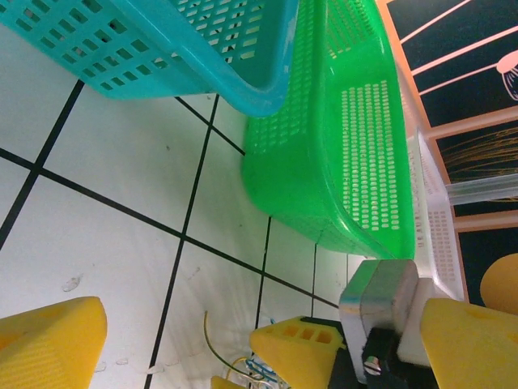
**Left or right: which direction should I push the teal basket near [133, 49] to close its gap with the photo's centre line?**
right

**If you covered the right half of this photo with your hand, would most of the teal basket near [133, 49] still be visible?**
yes

